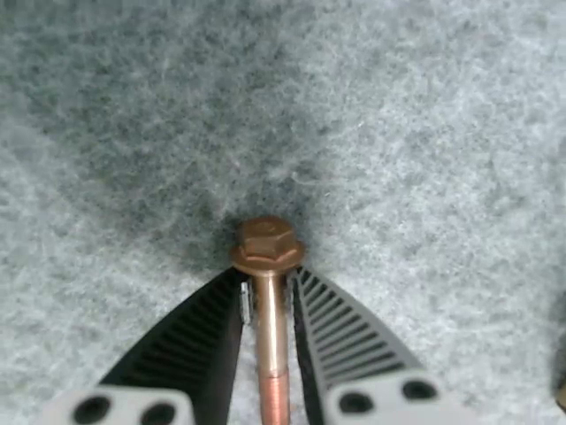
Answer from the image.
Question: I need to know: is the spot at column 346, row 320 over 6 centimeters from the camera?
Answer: Yes

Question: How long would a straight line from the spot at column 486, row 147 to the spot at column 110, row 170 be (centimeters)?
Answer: 10.6 centimeters

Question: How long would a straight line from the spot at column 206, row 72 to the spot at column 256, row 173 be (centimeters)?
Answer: 2.9 centimeters

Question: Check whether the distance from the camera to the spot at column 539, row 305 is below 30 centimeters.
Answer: Yes

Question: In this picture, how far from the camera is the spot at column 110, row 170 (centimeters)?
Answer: 10.7 centimeters

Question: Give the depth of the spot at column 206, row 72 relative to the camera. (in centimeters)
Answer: 10.3 centimeters

